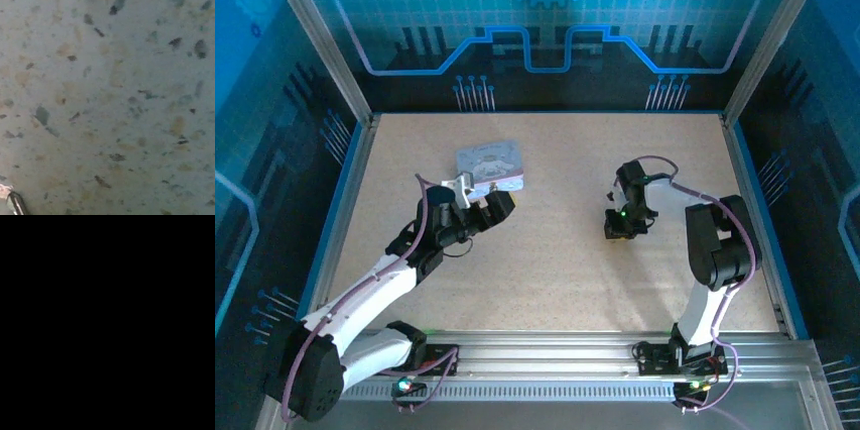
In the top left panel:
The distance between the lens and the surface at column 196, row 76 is 73 mm.
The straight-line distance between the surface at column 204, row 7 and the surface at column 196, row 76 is 13 mm.
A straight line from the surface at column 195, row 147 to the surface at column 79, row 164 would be 25 mm long.
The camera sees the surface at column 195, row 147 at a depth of 77 mm.
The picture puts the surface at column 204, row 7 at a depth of 70 mm.
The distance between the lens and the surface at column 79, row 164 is 80 mm.
